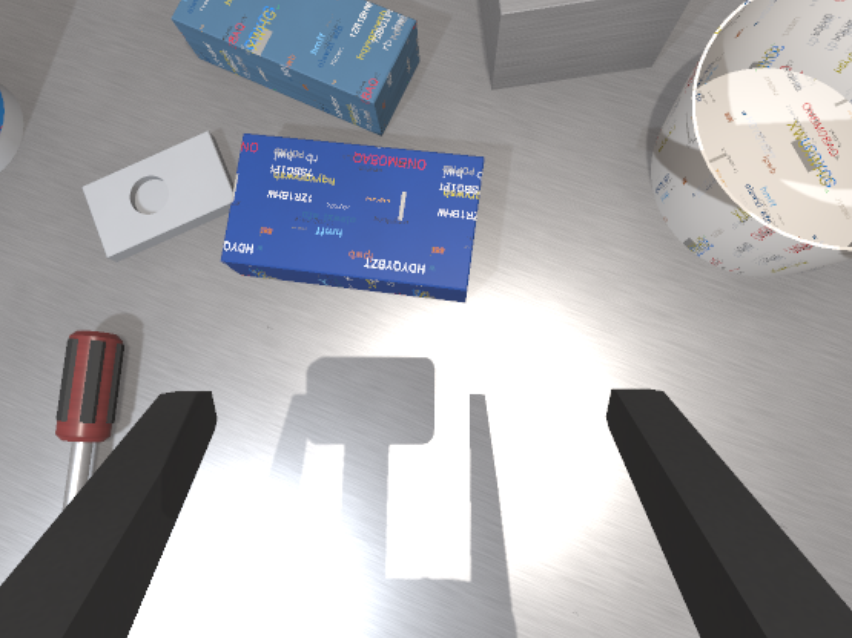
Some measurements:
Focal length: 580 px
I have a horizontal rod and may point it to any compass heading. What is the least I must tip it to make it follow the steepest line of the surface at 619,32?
About 90°.
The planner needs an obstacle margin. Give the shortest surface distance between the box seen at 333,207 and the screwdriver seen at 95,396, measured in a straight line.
About 7cm.
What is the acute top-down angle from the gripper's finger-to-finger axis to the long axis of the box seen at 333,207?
About 8°.
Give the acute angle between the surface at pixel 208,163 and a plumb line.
About 90°.
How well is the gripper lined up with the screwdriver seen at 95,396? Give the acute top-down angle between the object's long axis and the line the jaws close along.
About 85°.
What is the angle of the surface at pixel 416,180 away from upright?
About 90°.
